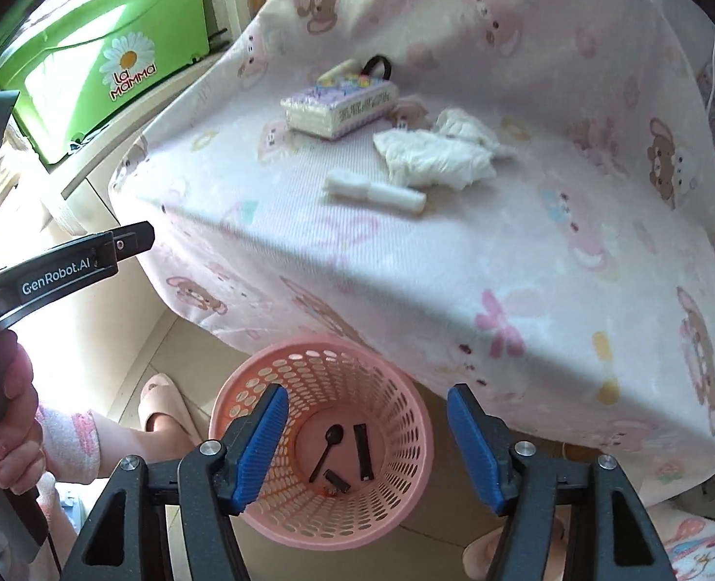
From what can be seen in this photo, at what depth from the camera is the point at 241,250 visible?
15.3 cm

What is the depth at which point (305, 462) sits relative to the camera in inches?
17.75

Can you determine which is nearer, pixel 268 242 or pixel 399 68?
pixel 268 242

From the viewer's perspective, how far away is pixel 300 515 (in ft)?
0.95

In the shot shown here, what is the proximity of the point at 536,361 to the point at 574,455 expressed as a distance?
497 millimetres

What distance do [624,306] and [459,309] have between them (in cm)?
9.7

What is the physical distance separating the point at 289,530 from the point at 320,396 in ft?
0.80

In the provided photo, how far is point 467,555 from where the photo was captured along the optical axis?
32.1 cm

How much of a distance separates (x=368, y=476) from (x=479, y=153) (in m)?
0.48

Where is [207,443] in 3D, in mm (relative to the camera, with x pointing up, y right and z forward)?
(-44, -44, 71)

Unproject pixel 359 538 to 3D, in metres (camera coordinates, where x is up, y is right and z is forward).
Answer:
(-0.241, -0.001, 0.218)

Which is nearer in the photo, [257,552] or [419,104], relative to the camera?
[419,104]

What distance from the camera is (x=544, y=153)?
0.593 feet

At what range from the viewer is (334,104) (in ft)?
0.55

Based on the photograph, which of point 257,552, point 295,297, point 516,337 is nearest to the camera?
point 516,337

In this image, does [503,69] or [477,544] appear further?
[477,544]

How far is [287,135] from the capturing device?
20.1 centimetres

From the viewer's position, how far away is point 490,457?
0.07m

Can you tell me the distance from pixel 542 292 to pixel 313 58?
0.32 meters

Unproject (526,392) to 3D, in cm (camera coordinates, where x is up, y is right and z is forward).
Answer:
(-4.6, 7.8, 11.6)

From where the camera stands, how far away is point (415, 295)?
12.0cm

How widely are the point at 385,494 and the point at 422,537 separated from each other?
0.575 ft

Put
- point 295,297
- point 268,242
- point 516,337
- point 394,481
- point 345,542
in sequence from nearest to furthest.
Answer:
point 516,337 < point 268,242 < point 295,297 < point 345,542 < point 394,481
